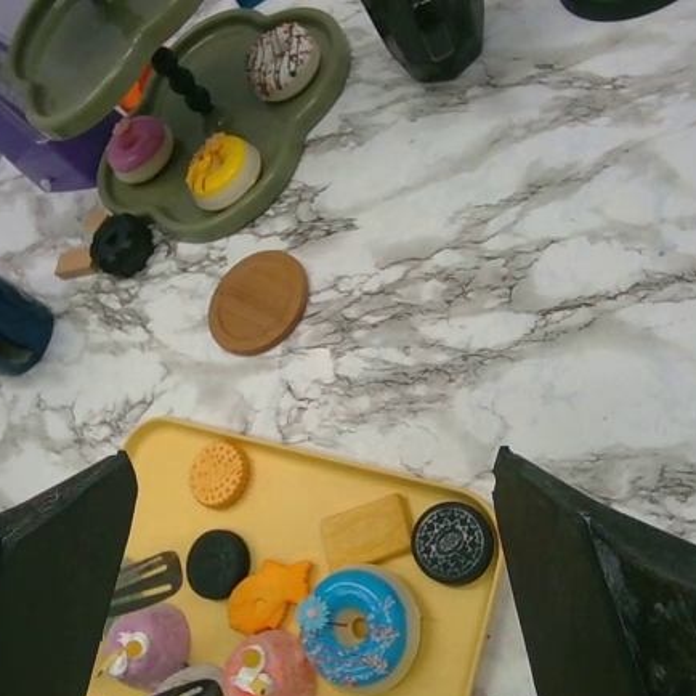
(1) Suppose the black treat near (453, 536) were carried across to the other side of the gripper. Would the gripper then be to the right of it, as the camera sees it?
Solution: yes
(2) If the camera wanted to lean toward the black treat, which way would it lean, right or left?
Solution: right
